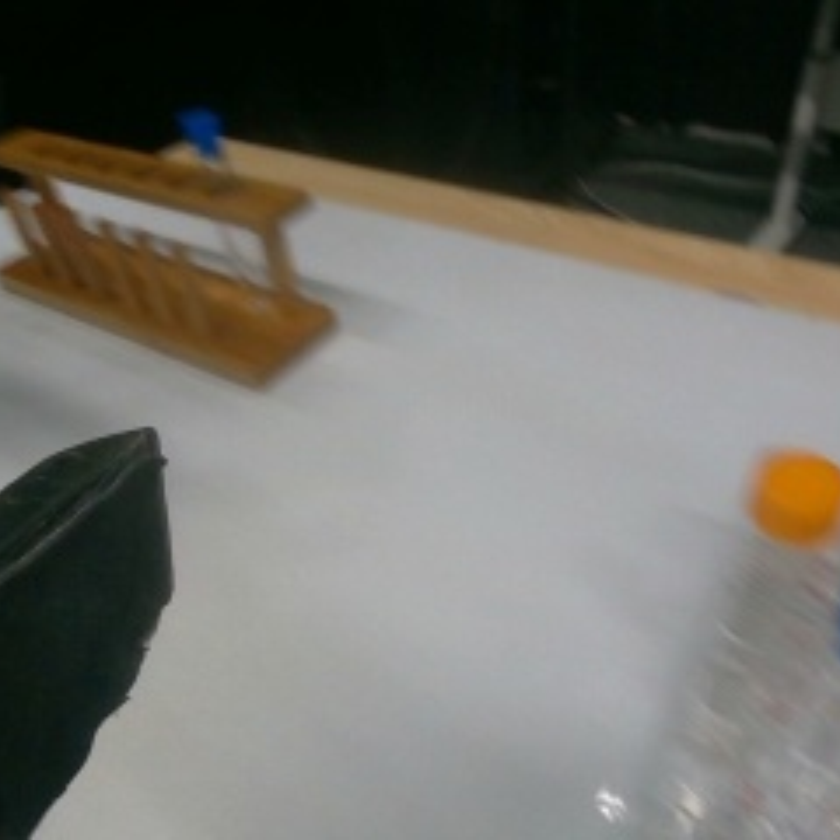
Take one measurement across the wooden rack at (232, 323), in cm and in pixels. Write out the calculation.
Actual span ≈ 10.1 cm
Opposite edges: (133, 336), (176, 163)
Span in the image = √((176 - 133)² + (336 - 163)²) = 178 px
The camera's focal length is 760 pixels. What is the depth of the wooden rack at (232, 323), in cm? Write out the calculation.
Depth = focal length · actual span / span in the image = 760 · 10.1 / 178 = 43.1 cm
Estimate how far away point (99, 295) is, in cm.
46.1
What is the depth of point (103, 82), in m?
1.183
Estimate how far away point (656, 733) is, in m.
0.251
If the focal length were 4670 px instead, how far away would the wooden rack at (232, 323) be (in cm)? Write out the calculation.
Depth = focal length · actual span / span in the image = 4670 · 10.1 / 178 = 265.0 cm
